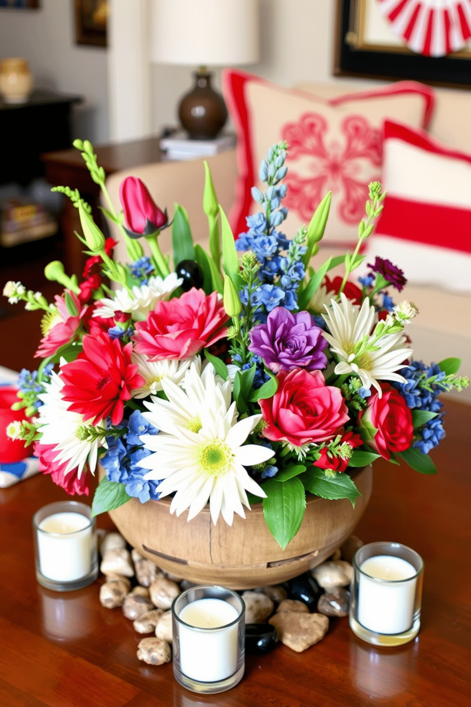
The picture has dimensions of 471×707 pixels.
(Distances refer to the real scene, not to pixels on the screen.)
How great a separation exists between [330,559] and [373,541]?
0.08m

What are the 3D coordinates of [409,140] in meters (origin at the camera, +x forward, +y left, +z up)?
(2.12, -0.46, 0.56)

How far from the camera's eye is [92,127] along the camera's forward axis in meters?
4.23

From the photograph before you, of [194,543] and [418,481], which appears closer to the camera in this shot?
[194,543]

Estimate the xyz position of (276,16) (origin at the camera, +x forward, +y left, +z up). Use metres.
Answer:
(2.91, -0.15, 1.21)

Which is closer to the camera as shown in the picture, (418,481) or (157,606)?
(157,606)

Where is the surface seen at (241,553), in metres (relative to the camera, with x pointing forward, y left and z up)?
(0.80, -0.01, -0.20)

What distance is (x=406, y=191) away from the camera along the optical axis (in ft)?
6.76

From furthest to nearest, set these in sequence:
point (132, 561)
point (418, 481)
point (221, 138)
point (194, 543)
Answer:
point (221, 138) → point (418, 481) → point (132, 561) → point (194, 543)

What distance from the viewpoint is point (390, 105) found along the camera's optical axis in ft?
7.47

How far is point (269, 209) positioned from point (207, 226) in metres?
1.66

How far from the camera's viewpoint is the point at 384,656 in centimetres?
85

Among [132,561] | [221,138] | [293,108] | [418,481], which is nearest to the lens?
[132,561]

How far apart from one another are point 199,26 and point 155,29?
0.66ft

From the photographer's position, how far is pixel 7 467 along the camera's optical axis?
1.17 m

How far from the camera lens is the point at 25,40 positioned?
428cm

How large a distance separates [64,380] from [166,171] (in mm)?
1659

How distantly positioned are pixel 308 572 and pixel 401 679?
169mm

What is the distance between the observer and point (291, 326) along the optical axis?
75 centimetres

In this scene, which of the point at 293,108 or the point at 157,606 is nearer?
the point at 157,606

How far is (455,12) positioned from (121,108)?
4.86ft

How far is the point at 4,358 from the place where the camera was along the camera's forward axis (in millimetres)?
1501

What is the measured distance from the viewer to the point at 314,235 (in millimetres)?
844
